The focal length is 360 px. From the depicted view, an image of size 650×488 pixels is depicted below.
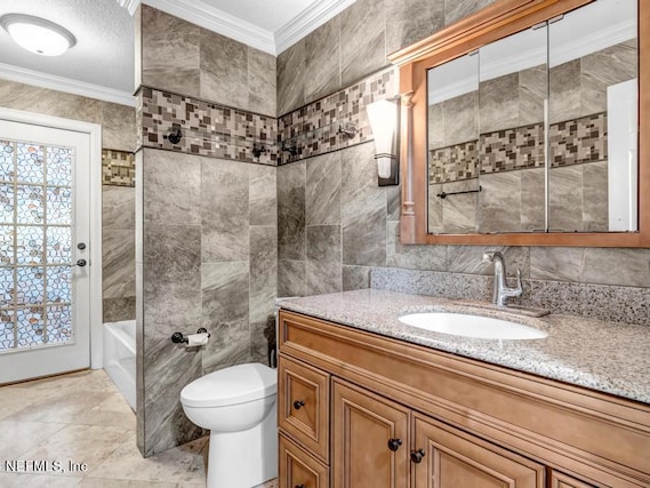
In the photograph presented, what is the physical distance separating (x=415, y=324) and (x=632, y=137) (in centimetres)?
88

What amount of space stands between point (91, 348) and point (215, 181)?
2163 mm

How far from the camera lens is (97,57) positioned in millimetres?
2660

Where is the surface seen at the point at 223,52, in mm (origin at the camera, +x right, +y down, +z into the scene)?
(-626, -1179, 2212)

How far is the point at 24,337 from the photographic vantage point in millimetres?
2923

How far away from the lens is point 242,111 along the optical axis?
232 cm

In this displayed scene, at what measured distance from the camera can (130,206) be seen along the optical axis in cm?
334

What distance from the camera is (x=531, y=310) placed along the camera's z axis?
1.22 meters

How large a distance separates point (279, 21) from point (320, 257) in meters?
1.49

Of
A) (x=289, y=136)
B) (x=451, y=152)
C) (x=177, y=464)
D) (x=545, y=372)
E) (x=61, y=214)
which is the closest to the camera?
(x=545, y=372)

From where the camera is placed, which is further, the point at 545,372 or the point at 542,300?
the point at 542,300

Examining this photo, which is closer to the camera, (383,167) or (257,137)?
(383,167)

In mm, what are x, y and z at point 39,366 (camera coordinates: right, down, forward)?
(-2375, 1016, 2978)

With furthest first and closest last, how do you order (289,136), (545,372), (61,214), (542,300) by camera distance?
1. (61,214)
2. (289,136)
3. (542,300)
4. (545,372)

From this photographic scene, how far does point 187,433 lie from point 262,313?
0.81 m

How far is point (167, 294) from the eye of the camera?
6.57 ft

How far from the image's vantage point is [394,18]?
1.75 metres

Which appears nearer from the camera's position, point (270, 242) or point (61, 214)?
point (270, 242)

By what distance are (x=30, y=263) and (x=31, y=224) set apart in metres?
0.32

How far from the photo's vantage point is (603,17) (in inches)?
44.6

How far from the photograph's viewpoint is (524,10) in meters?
1.28

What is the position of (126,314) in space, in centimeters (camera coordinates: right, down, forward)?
(-185, 66, 333)

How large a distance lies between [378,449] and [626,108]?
126cm
